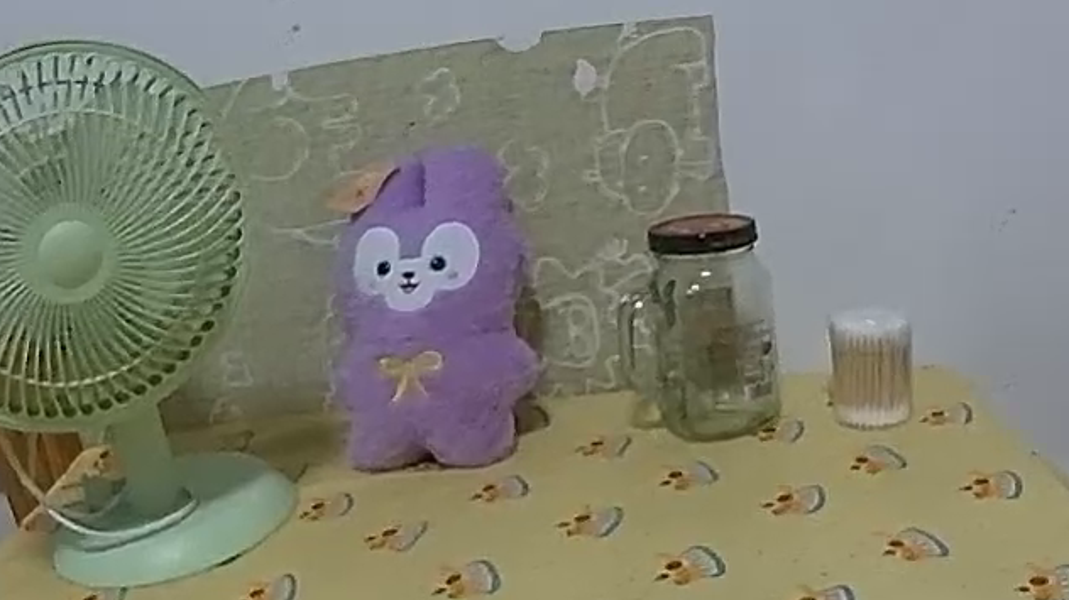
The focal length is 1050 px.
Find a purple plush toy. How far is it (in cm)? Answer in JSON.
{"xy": [430, 381], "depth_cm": 68.2}
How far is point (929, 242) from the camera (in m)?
0.765
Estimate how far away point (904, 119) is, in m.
0.730
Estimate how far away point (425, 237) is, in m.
0.691
